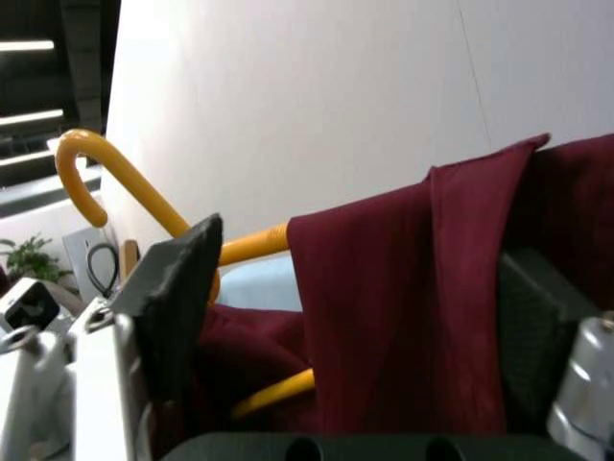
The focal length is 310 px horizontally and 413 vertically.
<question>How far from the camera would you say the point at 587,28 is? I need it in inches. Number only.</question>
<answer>15.9</answer>
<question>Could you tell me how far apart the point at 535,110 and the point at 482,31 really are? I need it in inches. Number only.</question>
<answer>4.9</answer>
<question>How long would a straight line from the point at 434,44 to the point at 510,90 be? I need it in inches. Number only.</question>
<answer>5.6</answer>
